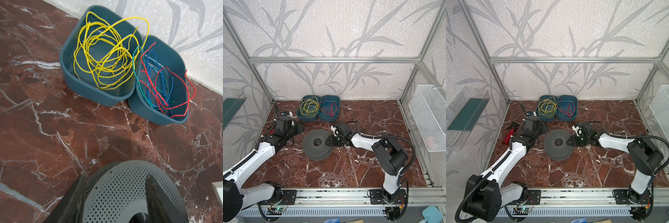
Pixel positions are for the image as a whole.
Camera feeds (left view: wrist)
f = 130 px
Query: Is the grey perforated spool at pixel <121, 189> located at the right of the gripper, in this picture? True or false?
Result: True
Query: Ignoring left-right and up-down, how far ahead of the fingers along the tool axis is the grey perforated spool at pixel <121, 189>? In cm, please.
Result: Around 6.1 cm
